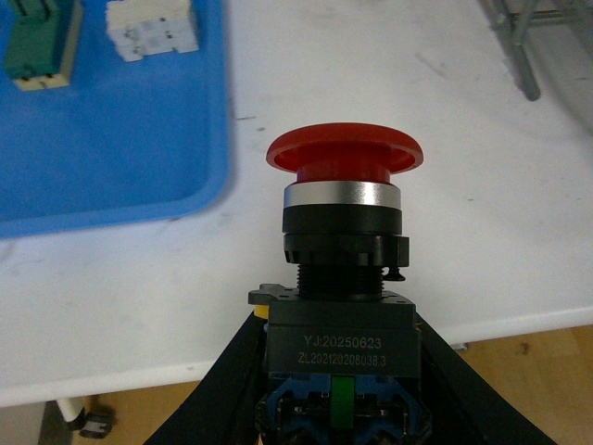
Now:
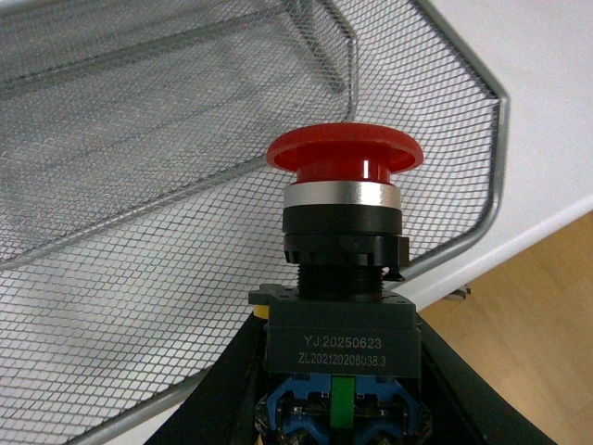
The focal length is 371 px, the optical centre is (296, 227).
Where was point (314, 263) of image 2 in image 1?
on the gripper
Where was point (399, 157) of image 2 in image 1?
on the gripper
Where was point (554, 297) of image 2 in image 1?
out of view
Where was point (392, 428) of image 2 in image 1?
on the gripper
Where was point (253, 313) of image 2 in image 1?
on the gripper
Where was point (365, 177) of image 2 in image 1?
moved
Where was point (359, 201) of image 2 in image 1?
moved
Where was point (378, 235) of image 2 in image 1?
on the gripper
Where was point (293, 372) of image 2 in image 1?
on the gripper
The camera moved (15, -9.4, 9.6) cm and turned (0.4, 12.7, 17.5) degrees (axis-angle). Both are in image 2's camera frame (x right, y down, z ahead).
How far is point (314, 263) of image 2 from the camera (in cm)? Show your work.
Match in image 1: it moves with the camera, so can't triangulate
Depth by eye ≈ 8.0 cm
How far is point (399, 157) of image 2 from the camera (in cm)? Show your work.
Match in image 1: it moves with the camera, so can't triangulate
Depth by eye ≈ 8.5 cm
